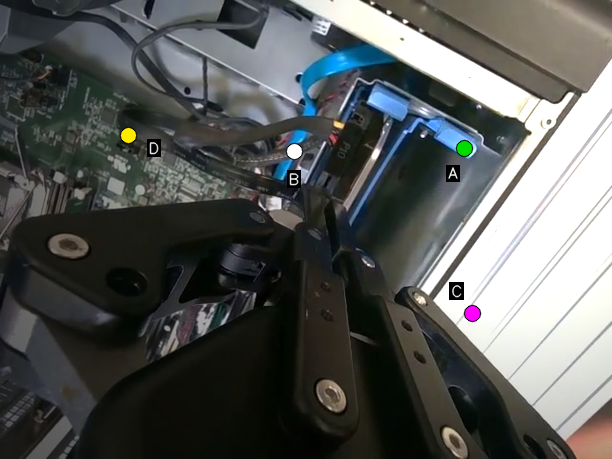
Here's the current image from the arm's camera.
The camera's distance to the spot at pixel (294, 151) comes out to 189 mm.
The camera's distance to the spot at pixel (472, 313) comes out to 355 mm.
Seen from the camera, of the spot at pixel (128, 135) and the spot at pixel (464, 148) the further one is the spot at pixel (128, 135).
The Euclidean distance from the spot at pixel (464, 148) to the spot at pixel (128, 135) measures 266 mm.
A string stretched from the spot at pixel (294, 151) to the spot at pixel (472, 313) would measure 261 mm.
